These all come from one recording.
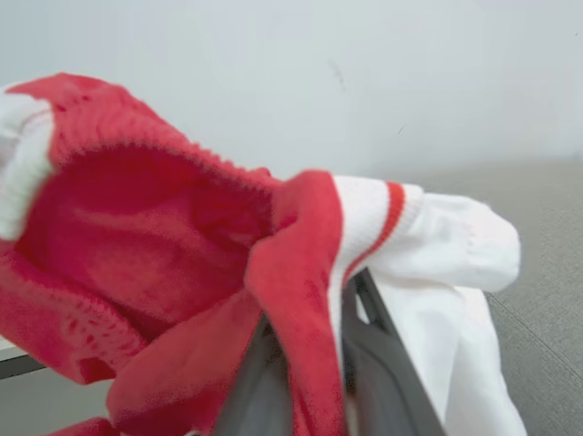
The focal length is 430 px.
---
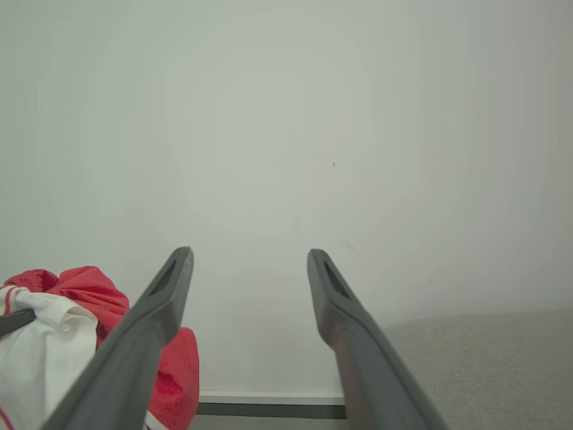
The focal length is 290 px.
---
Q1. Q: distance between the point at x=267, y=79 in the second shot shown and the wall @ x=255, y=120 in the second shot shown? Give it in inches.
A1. approx 2.9 in

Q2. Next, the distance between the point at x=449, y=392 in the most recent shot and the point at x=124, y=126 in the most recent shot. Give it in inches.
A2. Best guess: 27.2 in.

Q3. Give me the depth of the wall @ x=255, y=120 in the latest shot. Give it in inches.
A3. Estimated at 22.2 in.

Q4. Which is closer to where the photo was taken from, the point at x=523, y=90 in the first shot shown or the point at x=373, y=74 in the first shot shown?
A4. The point at x=373, y=74 in the first shot shown.

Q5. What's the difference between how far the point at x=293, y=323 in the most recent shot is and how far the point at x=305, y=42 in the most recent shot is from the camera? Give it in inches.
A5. About 4.0 in.

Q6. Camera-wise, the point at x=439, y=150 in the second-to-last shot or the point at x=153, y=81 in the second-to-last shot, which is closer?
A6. I'd say the point at x=153, y=81 in the second-to-last shot.

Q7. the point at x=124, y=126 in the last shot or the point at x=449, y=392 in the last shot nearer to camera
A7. The point at x=449, y=392 in the last shot, it seems.

